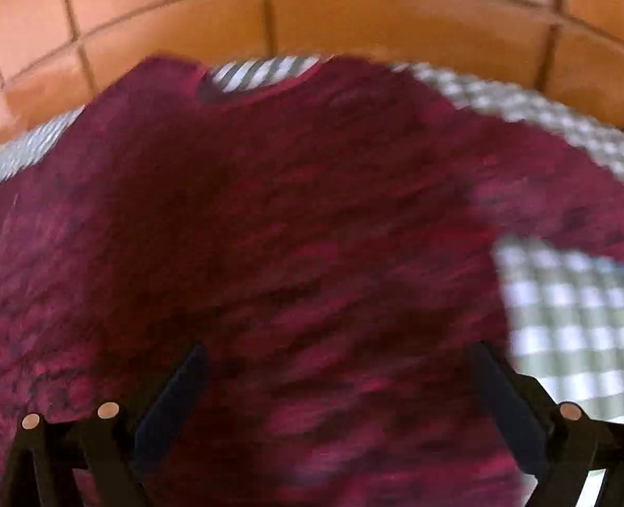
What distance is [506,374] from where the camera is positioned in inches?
3.04

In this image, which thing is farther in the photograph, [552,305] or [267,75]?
[267,75]

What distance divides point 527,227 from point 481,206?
0.039 meters

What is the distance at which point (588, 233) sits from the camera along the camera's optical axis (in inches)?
6.82

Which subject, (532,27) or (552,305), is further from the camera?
(532,27)

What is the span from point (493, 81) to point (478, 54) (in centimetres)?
4.9

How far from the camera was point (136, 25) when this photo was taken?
0.403 m

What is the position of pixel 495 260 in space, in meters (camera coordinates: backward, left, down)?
(-0.178, -0.113, 0.004)

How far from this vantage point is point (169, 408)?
0.078 m

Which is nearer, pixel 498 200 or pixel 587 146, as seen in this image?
pixel 498 200

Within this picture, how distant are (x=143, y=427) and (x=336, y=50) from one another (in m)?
0.476

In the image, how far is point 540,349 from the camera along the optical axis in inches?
5.59

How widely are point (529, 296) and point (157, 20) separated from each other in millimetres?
624

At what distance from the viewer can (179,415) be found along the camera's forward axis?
82 millimetres

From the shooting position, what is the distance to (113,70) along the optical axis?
1.548 feet

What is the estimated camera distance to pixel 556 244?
0.184 meters

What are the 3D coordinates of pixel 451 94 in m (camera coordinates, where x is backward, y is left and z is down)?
(-0.324, -0.162, -0.191)

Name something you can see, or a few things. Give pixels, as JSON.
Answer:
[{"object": "small dark red knitted sweater", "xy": [244, 240]}]
